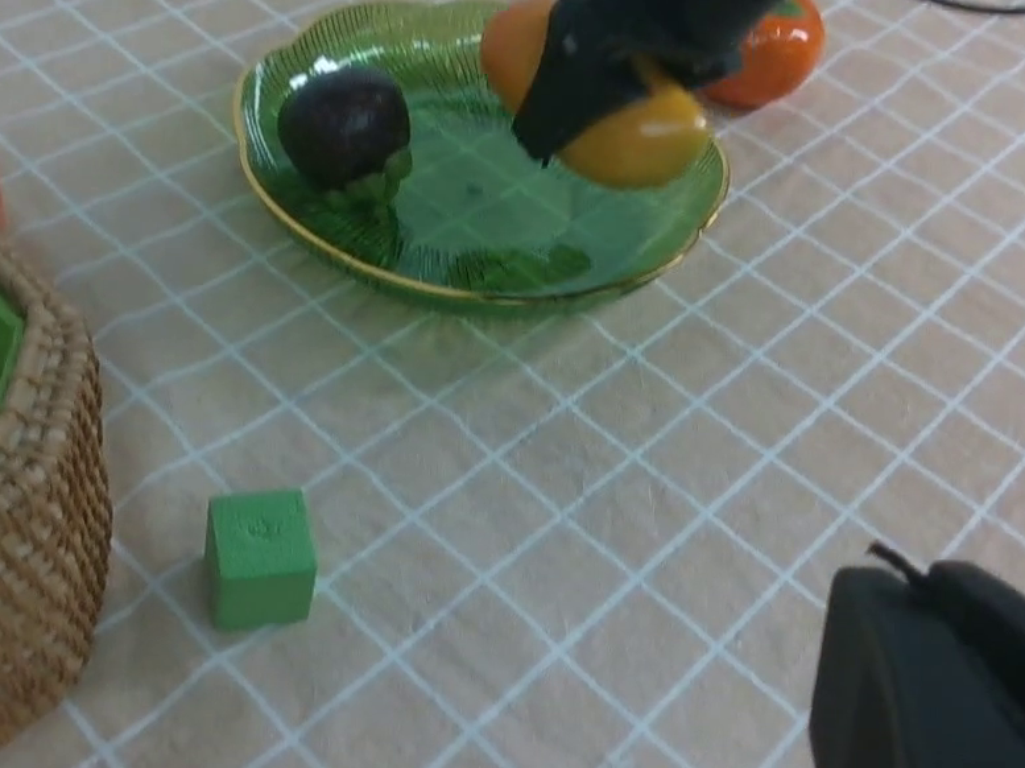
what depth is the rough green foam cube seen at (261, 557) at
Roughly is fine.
roughly 42 centimeters
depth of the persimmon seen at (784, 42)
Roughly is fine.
roughly 68 centimeters
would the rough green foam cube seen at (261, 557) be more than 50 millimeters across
no
